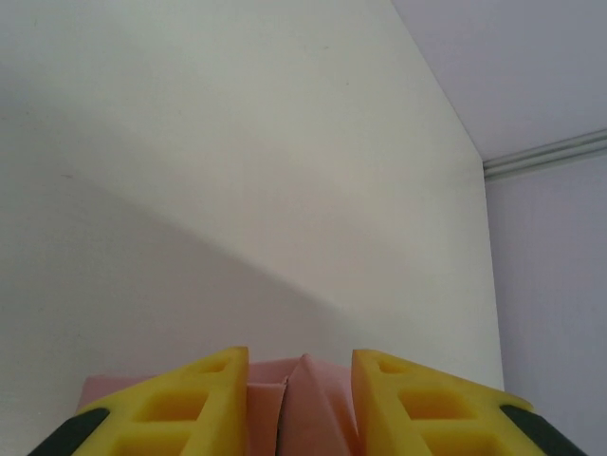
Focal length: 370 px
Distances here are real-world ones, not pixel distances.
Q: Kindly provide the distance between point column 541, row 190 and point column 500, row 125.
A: 15.8 cm
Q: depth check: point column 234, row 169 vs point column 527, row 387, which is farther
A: Point column 527, row 387
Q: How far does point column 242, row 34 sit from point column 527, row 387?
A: 70.6 cm
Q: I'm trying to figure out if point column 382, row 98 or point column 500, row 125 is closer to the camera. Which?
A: Point column 382, row 98
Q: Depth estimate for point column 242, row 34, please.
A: 25.0 cm
